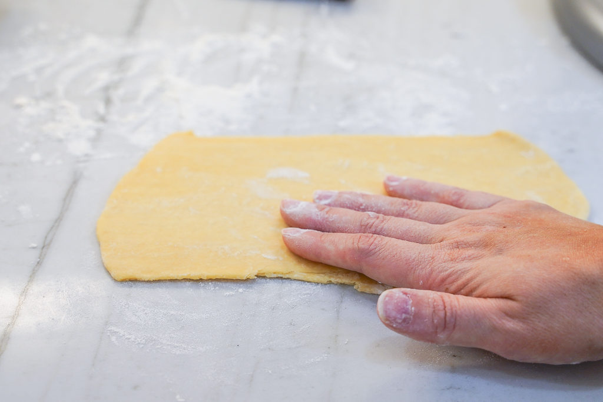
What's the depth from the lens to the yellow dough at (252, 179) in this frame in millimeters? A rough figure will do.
345 mm
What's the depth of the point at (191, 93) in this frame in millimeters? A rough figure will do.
409 mm
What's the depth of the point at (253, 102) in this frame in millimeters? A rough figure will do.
406 mm
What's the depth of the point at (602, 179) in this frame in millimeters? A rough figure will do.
371 mm
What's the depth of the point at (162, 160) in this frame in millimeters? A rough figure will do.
352 mm
